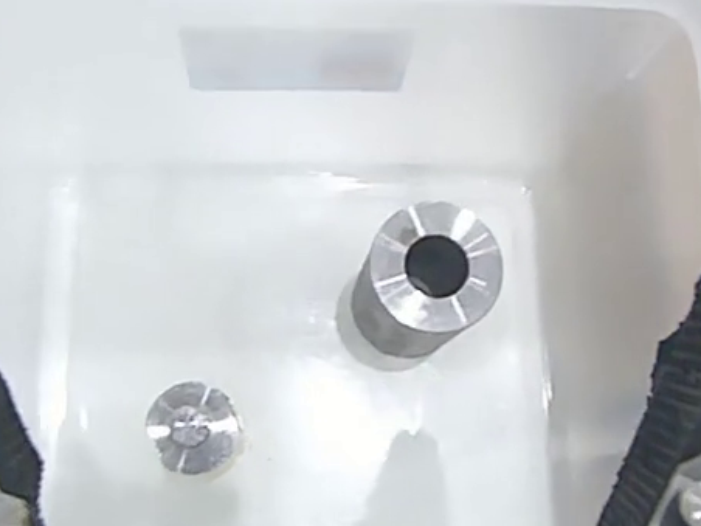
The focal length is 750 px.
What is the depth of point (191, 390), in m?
0.202
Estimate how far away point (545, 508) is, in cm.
24.8
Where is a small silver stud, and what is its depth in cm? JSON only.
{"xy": [194, 427], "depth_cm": 19.0}
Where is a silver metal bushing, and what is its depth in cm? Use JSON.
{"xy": [424, 280], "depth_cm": 21.1}
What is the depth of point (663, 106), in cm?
18.9
